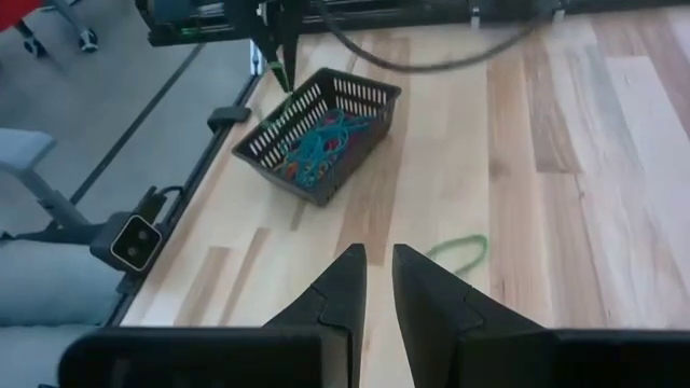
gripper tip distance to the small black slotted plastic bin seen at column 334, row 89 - 34.0 cm
